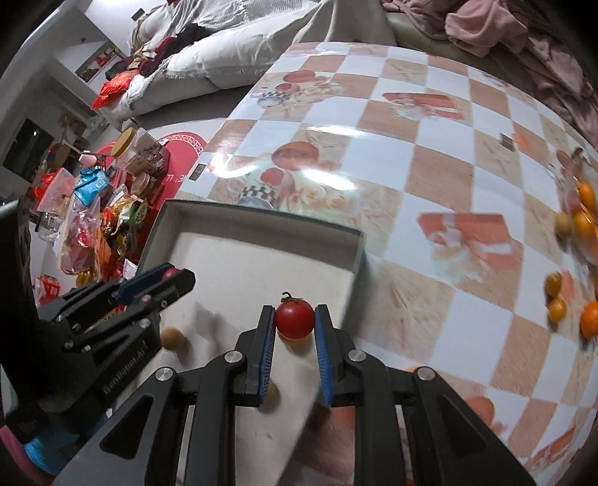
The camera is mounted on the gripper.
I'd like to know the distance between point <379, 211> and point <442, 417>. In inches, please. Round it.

6 in

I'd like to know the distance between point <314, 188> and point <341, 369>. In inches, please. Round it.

7 in

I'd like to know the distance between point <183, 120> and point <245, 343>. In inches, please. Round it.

70 in

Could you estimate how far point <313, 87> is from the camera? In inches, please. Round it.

10 in

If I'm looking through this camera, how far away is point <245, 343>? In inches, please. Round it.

4 in

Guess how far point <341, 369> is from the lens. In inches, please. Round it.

3 in

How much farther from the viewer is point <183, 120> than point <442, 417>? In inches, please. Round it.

51 in

